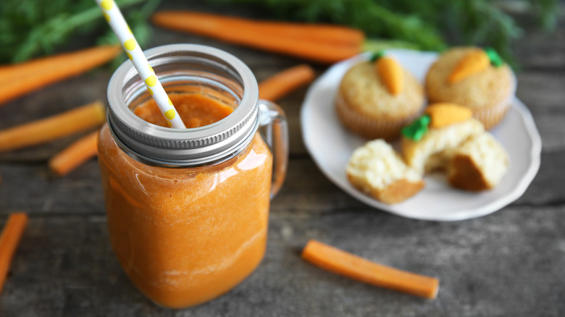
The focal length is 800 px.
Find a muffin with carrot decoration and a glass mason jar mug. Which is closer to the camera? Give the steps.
Muffin with carrot decoration: pixel (473, 82), depth ≈ 55.3 cm
Glass mason jar mug: pixel (190, 174), depth ≈ 41.0 cm
Compare the depths: 41.0 < 55.3
Answer: glass mason jar mug
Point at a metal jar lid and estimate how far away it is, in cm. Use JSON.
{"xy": [183, 140], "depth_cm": 38.8}
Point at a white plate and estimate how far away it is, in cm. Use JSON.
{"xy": [435, 189], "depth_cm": 52.8}
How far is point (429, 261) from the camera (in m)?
0.508
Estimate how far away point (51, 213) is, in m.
0.519
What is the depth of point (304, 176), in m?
0.550
